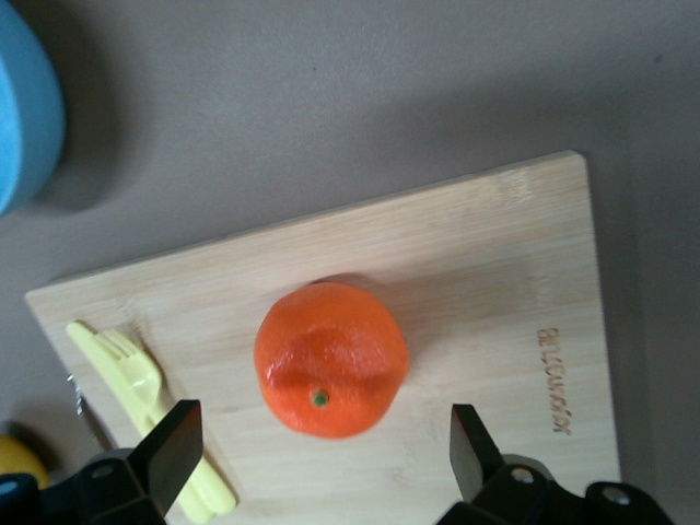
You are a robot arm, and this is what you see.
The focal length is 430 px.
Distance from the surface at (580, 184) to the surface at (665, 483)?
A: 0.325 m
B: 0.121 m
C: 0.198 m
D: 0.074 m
C

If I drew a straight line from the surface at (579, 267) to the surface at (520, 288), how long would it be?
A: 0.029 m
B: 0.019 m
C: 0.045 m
A

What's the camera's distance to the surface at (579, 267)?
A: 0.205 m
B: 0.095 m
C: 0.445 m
A

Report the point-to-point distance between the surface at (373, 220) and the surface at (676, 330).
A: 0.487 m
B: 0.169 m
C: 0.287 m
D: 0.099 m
B

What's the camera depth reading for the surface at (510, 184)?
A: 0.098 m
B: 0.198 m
B

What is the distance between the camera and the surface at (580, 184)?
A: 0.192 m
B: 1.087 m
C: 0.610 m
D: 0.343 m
A

